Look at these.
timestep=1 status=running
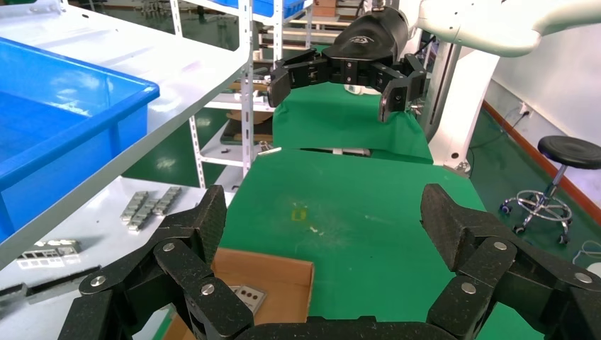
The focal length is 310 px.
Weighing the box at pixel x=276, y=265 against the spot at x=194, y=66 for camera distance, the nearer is the box at pixel x=276, y=265.
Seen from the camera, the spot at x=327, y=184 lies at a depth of 791 millimeters.
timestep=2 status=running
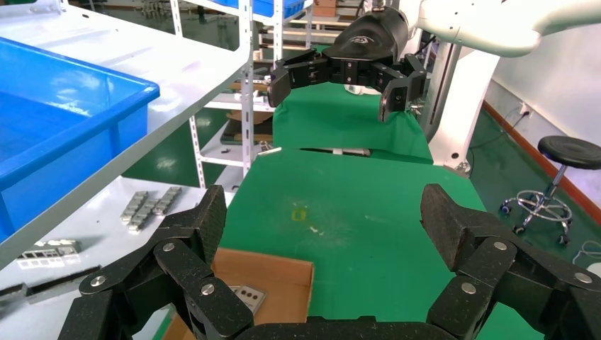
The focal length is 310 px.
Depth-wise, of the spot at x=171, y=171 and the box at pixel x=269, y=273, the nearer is the box at pixel x=269, y=273.
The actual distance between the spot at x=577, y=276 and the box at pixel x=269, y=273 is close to 479 millimeters.
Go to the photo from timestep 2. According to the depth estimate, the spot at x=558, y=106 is 2579 millimeters from the camera.
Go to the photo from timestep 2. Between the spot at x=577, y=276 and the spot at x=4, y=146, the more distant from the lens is the spot at x=4, y=146.
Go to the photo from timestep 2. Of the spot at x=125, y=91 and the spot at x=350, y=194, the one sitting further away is the spot at x=350, y=194.
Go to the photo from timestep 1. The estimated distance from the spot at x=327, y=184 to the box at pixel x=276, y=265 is 319 millimeters.
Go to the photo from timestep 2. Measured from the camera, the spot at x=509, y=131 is 3117 millimeters away.
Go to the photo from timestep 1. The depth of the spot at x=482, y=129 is 3260 millimeters.
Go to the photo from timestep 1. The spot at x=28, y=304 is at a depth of 604 millimeters.
